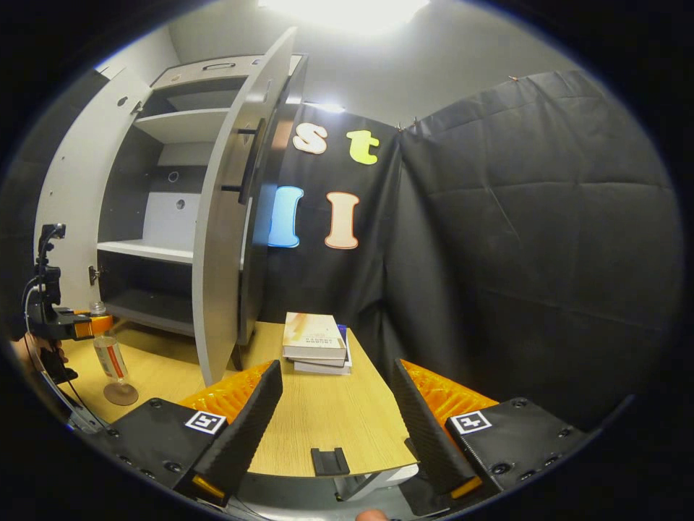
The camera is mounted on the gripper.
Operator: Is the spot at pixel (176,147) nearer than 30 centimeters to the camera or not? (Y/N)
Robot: N.
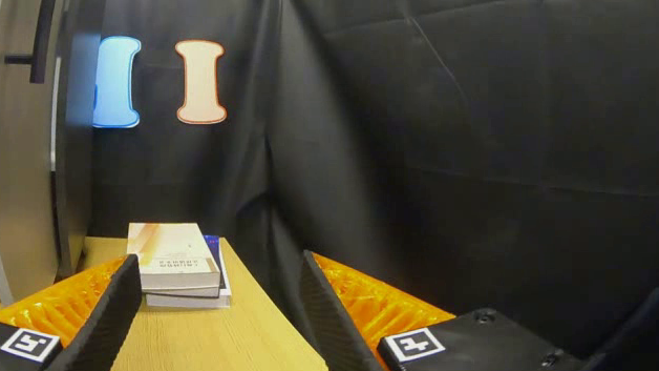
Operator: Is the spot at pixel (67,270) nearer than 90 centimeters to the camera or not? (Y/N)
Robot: Y.
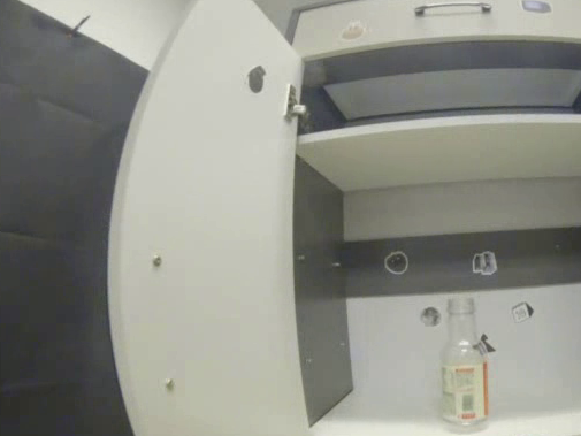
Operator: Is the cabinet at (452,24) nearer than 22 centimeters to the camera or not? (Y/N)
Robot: N.
